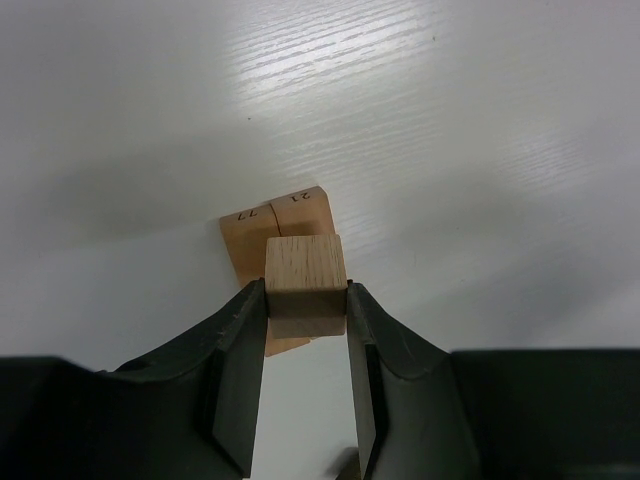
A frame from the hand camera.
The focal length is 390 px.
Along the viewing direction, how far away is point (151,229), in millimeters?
170 mm
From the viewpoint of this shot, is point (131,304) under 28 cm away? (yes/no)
yes
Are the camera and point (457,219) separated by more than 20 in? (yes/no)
no
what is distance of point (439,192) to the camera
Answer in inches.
8.0 in
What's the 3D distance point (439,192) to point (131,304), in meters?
0.161 m
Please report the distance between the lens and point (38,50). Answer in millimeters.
135 mm
